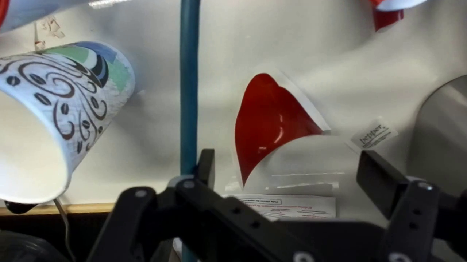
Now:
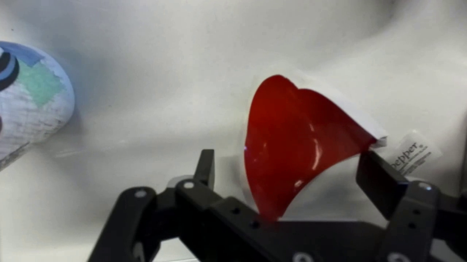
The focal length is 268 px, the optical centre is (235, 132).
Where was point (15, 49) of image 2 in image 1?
[100, 50]
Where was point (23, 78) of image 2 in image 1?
[111, 73]
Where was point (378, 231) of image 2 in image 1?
on the gripper
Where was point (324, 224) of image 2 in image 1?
on the gripper
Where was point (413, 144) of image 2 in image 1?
[378, 125]
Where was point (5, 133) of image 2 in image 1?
[107, 113]
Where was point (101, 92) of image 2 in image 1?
[155, 77]
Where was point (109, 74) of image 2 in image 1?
[161, 65]
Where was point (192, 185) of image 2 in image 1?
on the gripper
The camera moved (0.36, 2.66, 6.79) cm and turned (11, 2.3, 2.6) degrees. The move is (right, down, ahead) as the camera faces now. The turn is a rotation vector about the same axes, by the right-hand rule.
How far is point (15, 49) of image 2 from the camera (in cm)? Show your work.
Same point in image 1: (100, 50)
Lens distortion: small
With the camera's turn undone = (100, 50) rotated by (-11, -2.3, -2.6) degrees = (89, 109)
Shift in x = 89 − 15 = 74 px
Pixels from centre = 89 − 235 = -146 px
Depth = (focal length × move right − pixels from centre × move ahead) / shift = (268 × 0.36 − (-146) × 6.79) / 74 = (96.48 − (-991.34)) / 74 = 1087.82 / 74 = 14.7 cm
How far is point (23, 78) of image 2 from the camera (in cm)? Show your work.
Same point in image 1: (111, 73)
Lens distortion: small
With the camera's turn undone = (111, 73) rotated by (-11, -2.3, -2.6) degrees = (99, 131)
Shift in x = 99 − 23 = 76 px
Pixels from centre = 99 − 235 = -136 px
Depth = (focal length × move right − pixels from centre × move ahead) / shift = (268 × 0.36 − (-136) × 6.79) / 76 = (96.48 − (-923.44)) / 76 = 1019.92 / 76 = 13.4 cm
